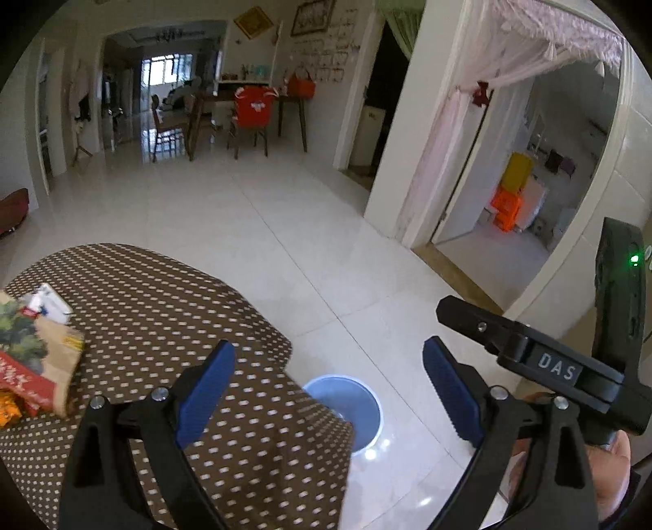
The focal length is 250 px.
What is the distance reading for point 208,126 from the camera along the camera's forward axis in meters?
3.50

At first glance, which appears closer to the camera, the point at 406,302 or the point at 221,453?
the point at 221,453

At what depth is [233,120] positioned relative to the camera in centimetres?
239.5

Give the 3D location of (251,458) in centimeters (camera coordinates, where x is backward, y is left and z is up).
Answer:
(-15.1, 6.0, -14.4)

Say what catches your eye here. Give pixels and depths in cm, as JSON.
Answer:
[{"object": "blue bin", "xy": [368, 411], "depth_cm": 69.0}, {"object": "glossy floor", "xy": [285, 228], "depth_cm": 170.6}]

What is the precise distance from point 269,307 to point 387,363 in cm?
61.6

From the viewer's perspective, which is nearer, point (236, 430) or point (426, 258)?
point (236, 430)

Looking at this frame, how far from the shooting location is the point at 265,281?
1.31 m

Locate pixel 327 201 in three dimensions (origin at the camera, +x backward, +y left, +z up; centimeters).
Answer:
(-213.9, 1.1, 62.7)

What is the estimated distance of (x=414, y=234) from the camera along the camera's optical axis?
5.821 feet

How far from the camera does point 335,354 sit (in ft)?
3.54

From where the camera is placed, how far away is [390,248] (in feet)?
5.89

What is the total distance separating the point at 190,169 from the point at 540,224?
509.6 cm

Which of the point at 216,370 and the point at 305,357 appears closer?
the point at 216,370

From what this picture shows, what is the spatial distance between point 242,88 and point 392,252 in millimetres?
2262

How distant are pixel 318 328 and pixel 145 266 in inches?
37.77

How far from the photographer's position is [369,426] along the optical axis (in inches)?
26.48

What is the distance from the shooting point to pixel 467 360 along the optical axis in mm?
1177
